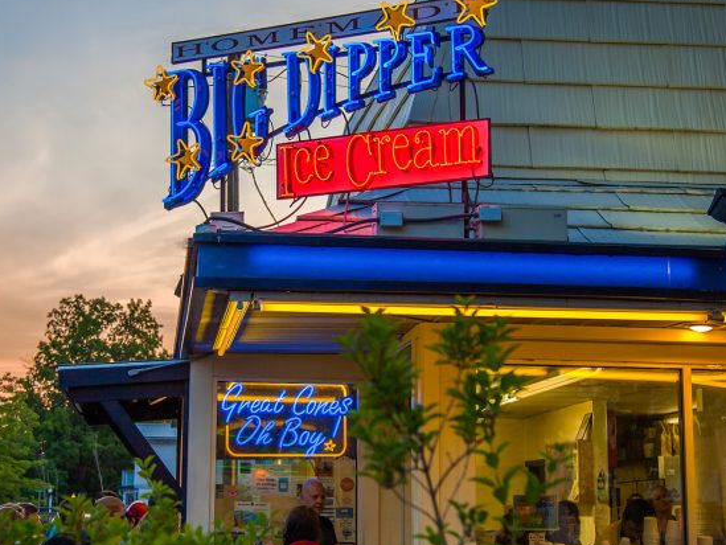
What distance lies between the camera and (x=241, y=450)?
38.3ft

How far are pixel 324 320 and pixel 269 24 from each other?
182 inches

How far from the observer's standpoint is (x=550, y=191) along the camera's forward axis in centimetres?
1177

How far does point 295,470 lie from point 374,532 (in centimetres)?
97

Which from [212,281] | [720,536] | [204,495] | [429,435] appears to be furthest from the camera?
[204,495]

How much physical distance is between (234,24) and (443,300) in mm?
23641

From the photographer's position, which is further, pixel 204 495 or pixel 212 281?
pixel 204 495

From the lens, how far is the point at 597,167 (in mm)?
12280

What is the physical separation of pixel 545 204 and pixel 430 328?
2941 millimetres

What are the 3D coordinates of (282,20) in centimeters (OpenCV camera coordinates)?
(-88, -275, 1322)

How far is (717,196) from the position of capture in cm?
823

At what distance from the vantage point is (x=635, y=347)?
947cm

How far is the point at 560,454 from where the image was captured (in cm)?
312

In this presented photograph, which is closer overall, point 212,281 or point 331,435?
point 212,281

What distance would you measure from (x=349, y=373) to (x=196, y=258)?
485 centimetres

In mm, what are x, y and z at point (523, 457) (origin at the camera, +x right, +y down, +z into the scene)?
(1177, 1361, 9096)

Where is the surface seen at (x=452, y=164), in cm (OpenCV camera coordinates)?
(78, -94, 1065)

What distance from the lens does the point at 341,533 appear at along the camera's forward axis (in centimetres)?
1182

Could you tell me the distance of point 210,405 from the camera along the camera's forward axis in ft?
38.8

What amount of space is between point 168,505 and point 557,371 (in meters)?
6.05

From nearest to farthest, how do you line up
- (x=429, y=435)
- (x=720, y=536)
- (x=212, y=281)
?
(x=429, y=435), (x=212, y=281), (x=720, y=536)

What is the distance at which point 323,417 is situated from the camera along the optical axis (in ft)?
38.8

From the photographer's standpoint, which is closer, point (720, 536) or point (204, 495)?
point (720, 536)
